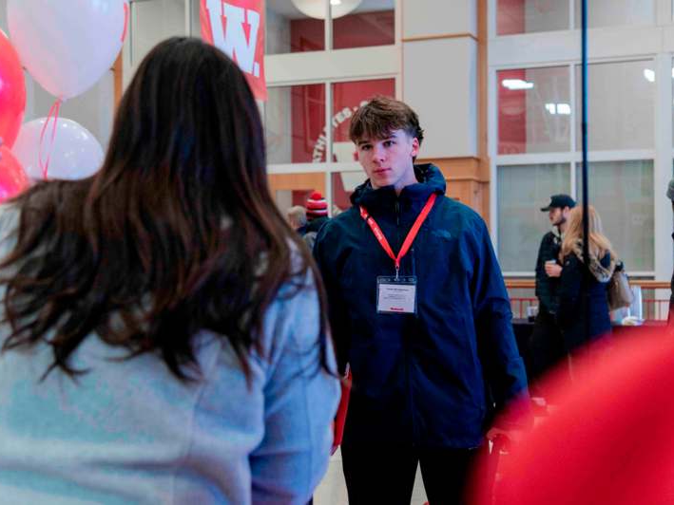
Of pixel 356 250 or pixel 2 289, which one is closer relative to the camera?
pixel 2 289

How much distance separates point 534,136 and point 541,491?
10.5 metres

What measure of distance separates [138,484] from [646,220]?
10.2m

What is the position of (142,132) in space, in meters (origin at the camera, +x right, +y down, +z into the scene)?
(-0.26, -0.16, 1.13)

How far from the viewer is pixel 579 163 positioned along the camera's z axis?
1075cm

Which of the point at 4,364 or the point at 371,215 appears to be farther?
the point at 371,215

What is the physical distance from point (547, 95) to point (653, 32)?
4.61 feet

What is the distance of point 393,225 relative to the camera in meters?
2.51

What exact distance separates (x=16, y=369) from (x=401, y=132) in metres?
1.69

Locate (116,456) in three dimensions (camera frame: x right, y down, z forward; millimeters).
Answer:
(-262, 242, 1021)

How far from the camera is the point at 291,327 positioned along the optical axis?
1.11 metres

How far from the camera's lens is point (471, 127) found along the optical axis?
10563mm

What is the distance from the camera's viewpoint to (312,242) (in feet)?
16.6

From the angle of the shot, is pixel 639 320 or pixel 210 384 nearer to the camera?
pixel 210 384

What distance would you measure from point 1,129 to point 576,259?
385 centimetres

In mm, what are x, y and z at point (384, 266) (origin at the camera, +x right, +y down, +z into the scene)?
(136, 39, 2465)

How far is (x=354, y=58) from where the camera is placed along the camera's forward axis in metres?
11.3

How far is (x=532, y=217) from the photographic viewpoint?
10.8 meters

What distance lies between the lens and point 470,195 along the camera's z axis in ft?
34.2

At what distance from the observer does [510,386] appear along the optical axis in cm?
245

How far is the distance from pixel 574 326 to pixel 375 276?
12.6ft

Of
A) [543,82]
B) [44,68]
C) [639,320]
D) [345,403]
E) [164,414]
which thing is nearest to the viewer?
[164,414]

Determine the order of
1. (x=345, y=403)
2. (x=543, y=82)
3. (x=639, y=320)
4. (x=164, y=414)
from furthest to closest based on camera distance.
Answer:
(x=543, y=82)
(x=639, y=320)
(x=345, y=403)
(x=164, y=414)
